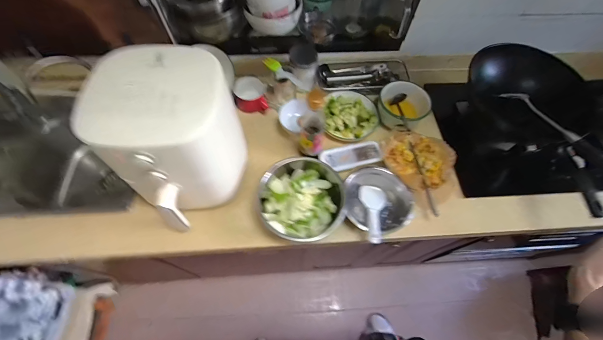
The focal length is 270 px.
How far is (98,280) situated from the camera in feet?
3.760

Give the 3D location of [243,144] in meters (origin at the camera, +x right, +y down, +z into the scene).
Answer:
(-0.154, -0.068, 0.726)

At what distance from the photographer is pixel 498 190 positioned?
3.165 feet

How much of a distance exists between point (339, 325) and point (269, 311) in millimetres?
337

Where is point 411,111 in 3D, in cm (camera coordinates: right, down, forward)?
(33.6, -18.0, 83.0)

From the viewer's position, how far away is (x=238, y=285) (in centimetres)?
134.1

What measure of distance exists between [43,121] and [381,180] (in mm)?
1005

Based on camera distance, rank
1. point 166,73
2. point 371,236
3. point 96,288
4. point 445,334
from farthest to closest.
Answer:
1. point 445,334
2. point 96,288
3. point 371,236
4. point 166,73

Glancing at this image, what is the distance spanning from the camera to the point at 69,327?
1036mm

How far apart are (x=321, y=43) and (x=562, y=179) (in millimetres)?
802

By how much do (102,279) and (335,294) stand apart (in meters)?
1.028

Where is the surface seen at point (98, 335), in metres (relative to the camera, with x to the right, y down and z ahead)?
(-0.820, 0.669, 1.096)

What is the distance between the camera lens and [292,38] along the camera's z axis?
2.676ft

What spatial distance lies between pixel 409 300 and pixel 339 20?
48.52 inches

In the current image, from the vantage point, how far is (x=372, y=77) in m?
0.869

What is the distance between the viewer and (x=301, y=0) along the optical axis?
31.63 inches

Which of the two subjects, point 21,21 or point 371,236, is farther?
point 21,21

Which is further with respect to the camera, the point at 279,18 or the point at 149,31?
the point at 279,18

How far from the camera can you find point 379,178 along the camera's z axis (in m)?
0.730

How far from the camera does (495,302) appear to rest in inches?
51.15

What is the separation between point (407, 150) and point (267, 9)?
1.876 feet

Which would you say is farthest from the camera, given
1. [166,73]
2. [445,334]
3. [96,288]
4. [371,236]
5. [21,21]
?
[445,334]
